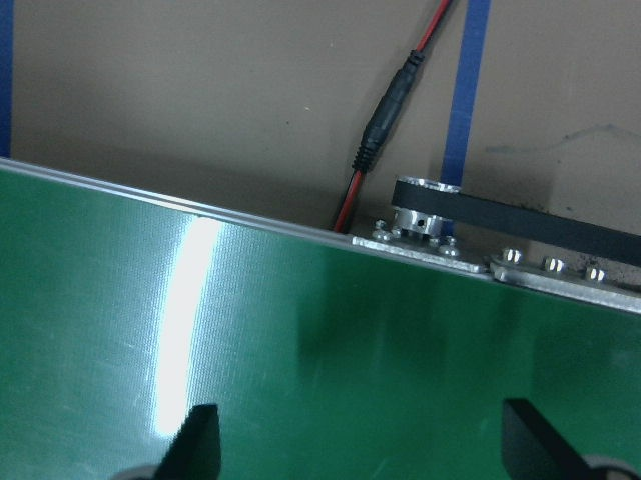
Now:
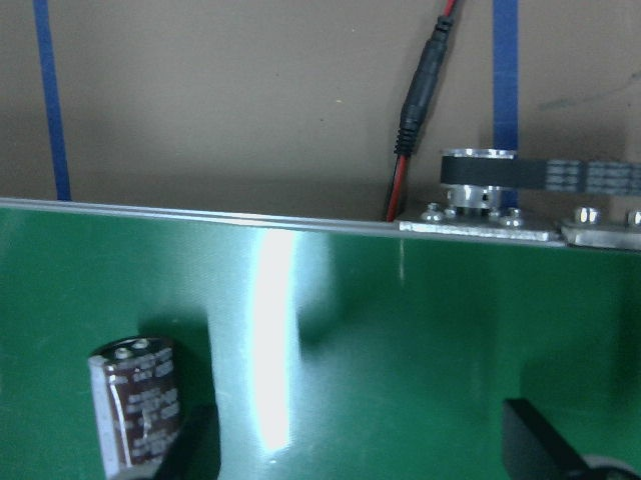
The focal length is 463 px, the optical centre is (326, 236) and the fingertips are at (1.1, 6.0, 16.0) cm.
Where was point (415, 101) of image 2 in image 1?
[378, 123]
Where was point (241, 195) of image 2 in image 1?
[196, 181]
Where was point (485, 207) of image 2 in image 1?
[426, 233]
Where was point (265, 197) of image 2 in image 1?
[221, 188]
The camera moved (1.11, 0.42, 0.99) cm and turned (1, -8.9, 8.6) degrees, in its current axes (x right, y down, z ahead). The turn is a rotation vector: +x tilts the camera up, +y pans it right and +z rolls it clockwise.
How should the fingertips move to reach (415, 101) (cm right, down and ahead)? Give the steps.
Same point in image 1: (378, 123)
Lens distortion: small
Without the rotation = (378, 123) rotated by (-1, 8.9, -8.6) degrees = (434, 116)
Parallax in x = 434 - 415 = 19 px
Pixels from centre = 434 - 326 = 108 px
Depth = (focal length * move right - pixels from centre * move ahead) / parallax = (463 * 1.11 - 108 * 0.99) / 19 = (513.93 - 106.92) / 19 = 407.01 / 19 = 21.4 cm
Right of the camera = (x - centre x) * depth / focal length = (415 - 326) * 21.4 / 463 = 4.1 cm
Down from the camera = (y - centre y) * depth / focal length = (101 - 236) * 21.4 / 463 = -6.2 cm
From the fingertips = (right, down, depth) - fingertips = (4.1, -6.2, 21.4) - (1.1, 6.0, 16.0) = (3.0, -12.2, 5.4) cm
Is that point where the fingertips would close? no
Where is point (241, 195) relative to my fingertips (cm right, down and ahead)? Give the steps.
Same point in image 1: (196, 181)
Lens distortion: small
Without the rotation = (196, 181) rotated by (-1, 8.9, -8.6) degrees = (265, 205)
Parallax in x = 265 - 241 = 24 px
Pixels from centre = 265 - 326 = -61 px
Depth = (focal length * move right - pixels from centre * move ahead) / parallax = (463 * 1.11 - (-61) * 0.99) / 24 = (513.93 - (-60.39)) / 24 = 574.32 / 24 = 23.9 cm
Right of the camera = (x - centre x) * depth / focal length = (241 - 326) * 23.9 / 463 = -4.4 cm
Down from the camera = (y - centre y) * depth / focal length = (195 - 236) * 23.9 / 463 = -2.1 cm
From the fingertips = (right, down, depth) - fingertips = (-4.4, -2.1, 23.9) - (1.1, 6.0, 16.0) = (-5.5, -8.1, 7.9) cm
Is that point where the fingertips would close? no
